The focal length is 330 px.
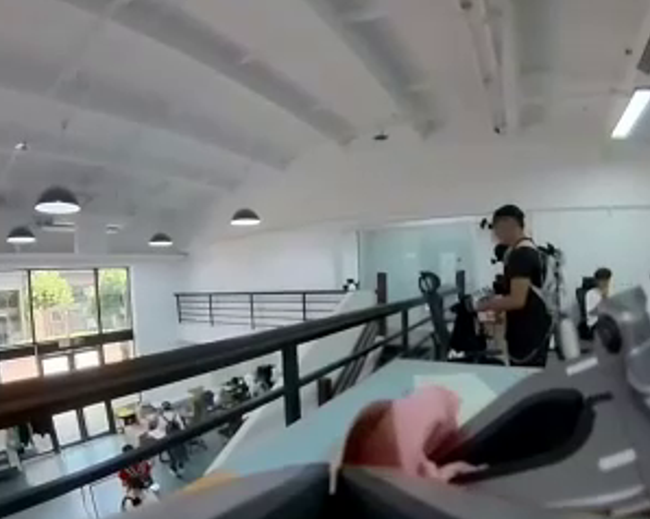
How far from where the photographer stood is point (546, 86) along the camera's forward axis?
3764mm

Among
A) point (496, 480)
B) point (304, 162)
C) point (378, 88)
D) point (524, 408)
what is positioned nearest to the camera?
point (496, 480)

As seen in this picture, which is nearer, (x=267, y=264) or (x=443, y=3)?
(x=443, y=3)

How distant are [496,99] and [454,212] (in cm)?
200.8

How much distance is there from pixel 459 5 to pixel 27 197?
24.875 feet

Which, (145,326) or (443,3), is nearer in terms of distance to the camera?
(443,3)

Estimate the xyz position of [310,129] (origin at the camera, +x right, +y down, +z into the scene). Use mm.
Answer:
(-253, -2334, 5797)

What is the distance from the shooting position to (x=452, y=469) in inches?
5.58

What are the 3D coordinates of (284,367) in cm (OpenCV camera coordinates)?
(-16.2, 42.8, 125.5)

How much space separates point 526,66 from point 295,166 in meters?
4.509

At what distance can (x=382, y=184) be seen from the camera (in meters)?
6.020

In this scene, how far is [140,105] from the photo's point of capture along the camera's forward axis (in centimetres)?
427.4

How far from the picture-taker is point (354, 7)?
2.955 metres

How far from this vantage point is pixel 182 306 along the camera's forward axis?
779.1 cm

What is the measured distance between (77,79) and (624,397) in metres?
5.265

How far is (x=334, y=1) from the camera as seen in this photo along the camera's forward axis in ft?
9.369

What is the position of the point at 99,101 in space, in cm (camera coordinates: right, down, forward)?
(-298.7, -219.0, 378.3)

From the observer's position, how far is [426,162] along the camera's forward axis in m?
5.661

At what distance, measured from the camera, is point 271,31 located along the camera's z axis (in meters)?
3.390

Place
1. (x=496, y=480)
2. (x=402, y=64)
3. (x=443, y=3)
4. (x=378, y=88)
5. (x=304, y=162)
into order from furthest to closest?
(x=304, y=162) > (x=378, y=88) > (x=402, y=64) > (x=443, y=3) > (x=496, y=480)

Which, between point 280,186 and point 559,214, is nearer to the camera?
point 559,214

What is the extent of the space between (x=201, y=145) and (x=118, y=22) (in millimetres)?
3000

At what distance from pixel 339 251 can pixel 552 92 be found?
4.424 meters
